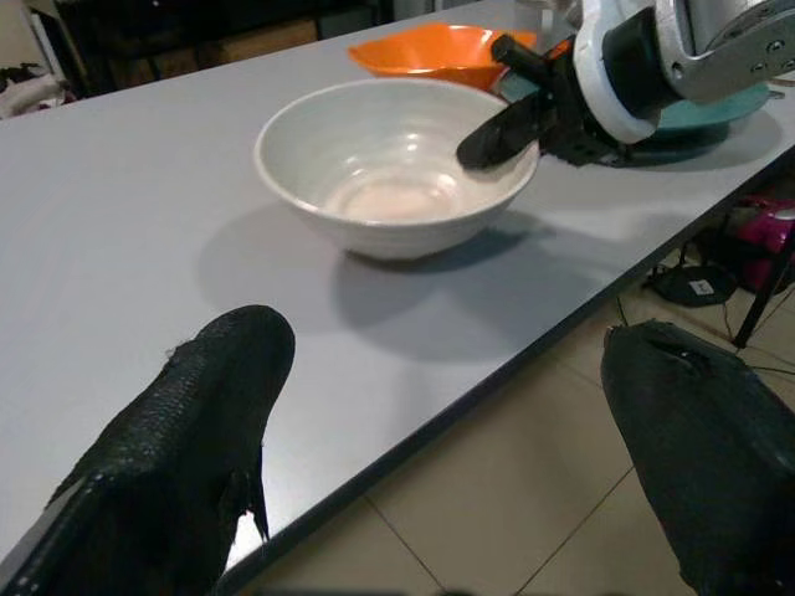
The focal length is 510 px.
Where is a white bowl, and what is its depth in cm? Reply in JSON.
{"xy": [357, 154], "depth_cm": 35.7}
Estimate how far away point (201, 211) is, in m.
0.387
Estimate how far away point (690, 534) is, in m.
0.071
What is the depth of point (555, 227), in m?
0.344
